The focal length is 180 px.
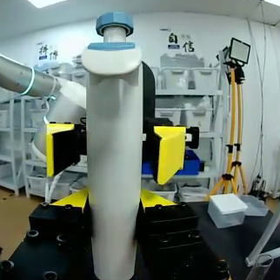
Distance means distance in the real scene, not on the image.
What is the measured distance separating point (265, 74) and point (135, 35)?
2.001m

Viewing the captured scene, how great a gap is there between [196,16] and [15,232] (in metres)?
3.416

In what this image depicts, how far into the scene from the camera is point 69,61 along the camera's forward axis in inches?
92.06

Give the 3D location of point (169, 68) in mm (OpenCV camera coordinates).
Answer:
(310, -716, 1746)

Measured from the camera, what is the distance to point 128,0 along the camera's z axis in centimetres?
186.2

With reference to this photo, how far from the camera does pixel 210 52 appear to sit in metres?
2.164

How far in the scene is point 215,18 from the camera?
2.091 m

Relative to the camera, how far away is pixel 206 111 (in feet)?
5.495

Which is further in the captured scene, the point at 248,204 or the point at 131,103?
the point at 248,204

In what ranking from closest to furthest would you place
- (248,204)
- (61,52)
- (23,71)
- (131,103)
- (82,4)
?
(131,103)
(23,71)
(248,204)
(82,4)
(61,52)

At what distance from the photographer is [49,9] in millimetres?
1819

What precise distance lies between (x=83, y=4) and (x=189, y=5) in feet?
4.740

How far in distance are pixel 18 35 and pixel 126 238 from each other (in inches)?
144.21

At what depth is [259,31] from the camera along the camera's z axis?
203.8 centimetres

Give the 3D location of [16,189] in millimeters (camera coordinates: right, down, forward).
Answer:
(-1648, 724, 2042)

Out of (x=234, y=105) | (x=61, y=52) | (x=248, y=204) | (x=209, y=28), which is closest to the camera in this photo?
(x=248, y=204)

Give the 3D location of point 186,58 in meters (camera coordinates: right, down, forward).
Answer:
(0.641, -1.048, 2.201)

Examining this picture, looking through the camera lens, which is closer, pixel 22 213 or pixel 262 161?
pixel 22 213

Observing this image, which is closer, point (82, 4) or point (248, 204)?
point (248, 204)

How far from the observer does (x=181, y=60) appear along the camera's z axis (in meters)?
2.209

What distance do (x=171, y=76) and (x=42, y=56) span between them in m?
2.046

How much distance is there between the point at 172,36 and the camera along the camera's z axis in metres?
2.184

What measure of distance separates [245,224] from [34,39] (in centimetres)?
340.9
